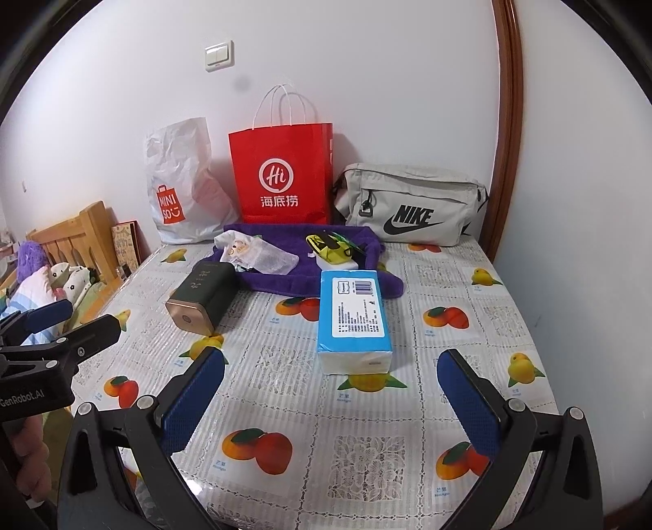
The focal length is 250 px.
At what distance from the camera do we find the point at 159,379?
285 mm

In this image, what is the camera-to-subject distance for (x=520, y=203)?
52.6cm

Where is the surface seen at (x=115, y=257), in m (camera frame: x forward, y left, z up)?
(0.791, 0.939, 0.084)

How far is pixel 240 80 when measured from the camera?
1.628 feet

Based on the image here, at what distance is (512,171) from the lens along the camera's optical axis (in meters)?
0.52

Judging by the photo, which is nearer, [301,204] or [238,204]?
[301,204]

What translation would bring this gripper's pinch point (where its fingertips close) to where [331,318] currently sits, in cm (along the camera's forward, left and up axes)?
(18.8, 0.0, -1.6)

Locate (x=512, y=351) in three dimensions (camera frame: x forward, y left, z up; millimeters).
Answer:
(318, -295, -121)

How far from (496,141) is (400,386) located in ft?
2.30

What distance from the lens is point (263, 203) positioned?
58.9 centimetres

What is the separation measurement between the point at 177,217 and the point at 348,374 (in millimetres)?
538

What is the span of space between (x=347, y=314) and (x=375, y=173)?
1.184ft

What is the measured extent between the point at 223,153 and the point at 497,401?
78.3cm

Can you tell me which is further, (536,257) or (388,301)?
(536,257)

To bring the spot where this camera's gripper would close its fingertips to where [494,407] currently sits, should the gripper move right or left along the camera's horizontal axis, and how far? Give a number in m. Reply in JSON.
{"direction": "right", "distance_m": 0.053}

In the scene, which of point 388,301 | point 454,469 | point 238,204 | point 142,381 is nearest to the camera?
point 454,469

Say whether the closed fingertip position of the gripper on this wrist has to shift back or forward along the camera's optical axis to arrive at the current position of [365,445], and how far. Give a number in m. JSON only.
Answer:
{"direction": "forward", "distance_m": 0.101}

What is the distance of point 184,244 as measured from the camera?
1.996 feet

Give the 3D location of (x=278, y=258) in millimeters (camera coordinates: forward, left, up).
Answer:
(501, 107, 37)

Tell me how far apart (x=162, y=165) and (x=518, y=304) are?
98.8 centimetres

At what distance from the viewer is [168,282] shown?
474 mm

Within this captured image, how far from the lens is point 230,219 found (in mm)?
614

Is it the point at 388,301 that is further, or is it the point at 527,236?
the point at 527,236

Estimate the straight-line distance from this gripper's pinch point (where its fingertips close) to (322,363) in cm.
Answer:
17.9

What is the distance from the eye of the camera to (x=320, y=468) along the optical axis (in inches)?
8.22

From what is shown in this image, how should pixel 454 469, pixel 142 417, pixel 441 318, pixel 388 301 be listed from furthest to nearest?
pixel 388 301 → pixel 441 318 → pixel 454 469 → pixel 142 417

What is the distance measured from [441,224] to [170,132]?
66.7 centimetres
